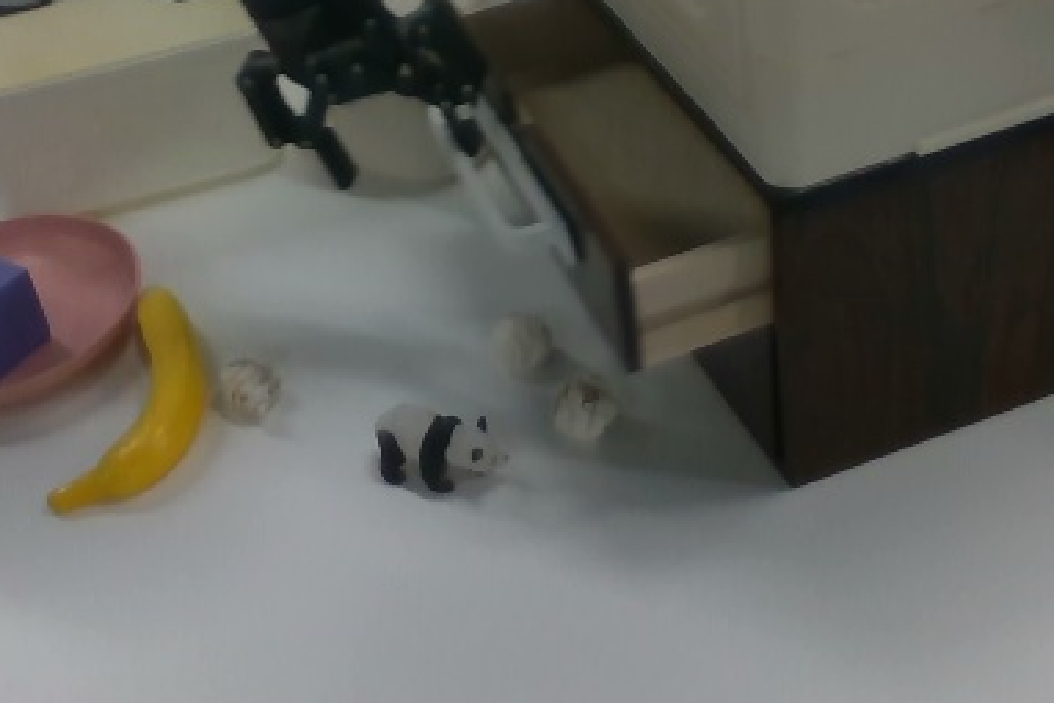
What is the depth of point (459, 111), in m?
1.008
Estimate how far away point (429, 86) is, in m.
0.995
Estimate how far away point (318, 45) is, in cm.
96.2
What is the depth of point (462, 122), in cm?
101.3
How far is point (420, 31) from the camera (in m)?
0.968
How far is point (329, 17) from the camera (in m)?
0.955
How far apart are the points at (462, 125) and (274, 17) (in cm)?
13.7
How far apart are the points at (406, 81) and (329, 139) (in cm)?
9.0
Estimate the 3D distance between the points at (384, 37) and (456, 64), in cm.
4.5
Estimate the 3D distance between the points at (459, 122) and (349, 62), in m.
0.076
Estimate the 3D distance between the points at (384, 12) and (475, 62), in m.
0.063
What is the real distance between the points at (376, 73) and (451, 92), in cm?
4.7
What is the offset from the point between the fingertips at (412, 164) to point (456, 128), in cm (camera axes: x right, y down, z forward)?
2.8, -2.3, -4.0
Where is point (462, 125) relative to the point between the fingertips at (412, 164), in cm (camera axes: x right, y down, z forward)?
3.1, -2.4, -3.8
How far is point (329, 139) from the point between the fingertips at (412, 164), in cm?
5.5
